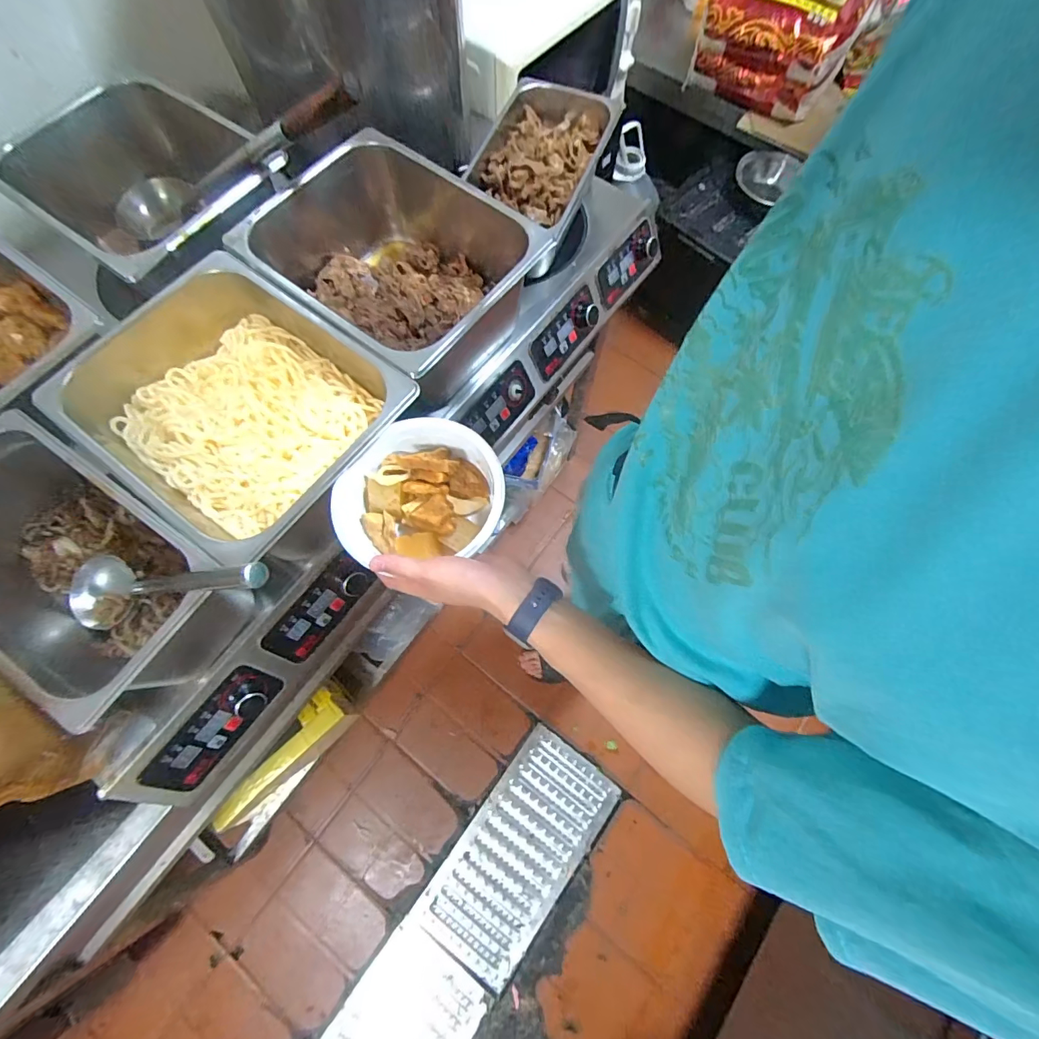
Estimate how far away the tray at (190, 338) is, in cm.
52.8
